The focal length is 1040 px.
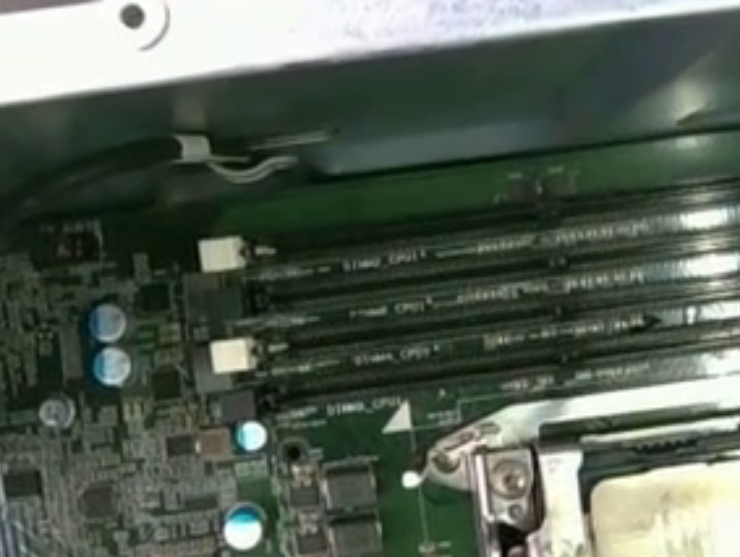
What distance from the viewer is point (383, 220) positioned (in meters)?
0.23

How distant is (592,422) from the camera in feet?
0.74

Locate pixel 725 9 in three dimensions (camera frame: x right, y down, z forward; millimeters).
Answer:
(27, -20, 79)

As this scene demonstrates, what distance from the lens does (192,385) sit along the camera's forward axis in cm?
22.5

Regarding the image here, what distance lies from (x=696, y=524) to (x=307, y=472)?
0.08m

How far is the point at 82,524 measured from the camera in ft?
0.73

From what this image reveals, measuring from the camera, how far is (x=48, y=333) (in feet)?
0.73

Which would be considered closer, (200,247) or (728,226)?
(200,247)

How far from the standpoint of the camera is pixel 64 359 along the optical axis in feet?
0.73

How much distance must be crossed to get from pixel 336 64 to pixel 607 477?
0.16 m

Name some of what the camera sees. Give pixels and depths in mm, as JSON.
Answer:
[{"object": "socket", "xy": [511, 550], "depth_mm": 223}]

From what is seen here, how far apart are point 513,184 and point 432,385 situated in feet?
0.15

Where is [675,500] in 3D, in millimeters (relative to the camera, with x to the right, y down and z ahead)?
(65, 47, 220)

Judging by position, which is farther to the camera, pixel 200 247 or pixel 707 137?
pixel 707 137

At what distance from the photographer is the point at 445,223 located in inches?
8.95

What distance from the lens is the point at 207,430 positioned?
0.731 feet

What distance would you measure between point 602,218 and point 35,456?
134mm
